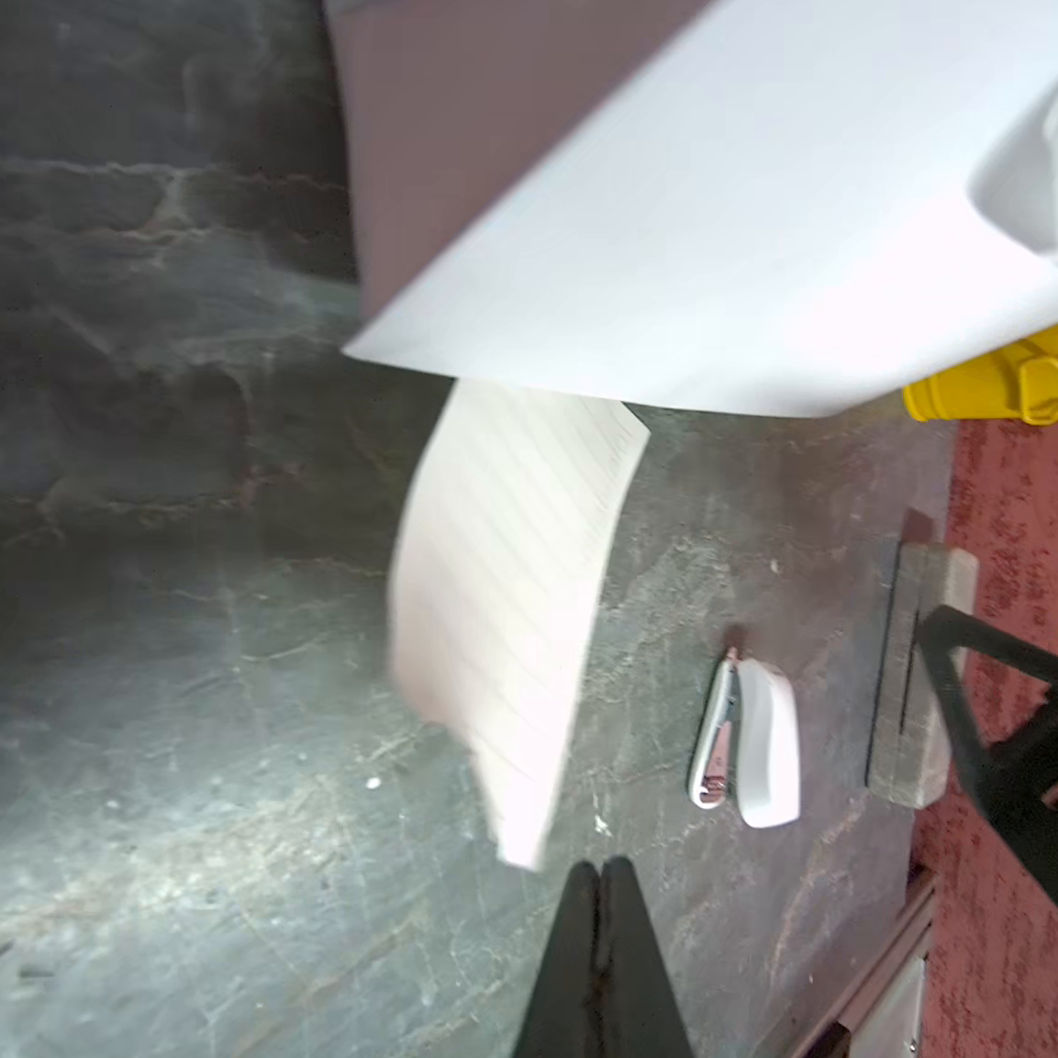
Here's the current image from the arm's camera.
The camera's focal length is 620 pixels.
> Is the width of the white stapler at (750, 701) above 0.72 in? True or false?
true
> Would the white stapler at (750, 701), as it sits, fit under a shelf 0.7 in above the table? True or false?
false
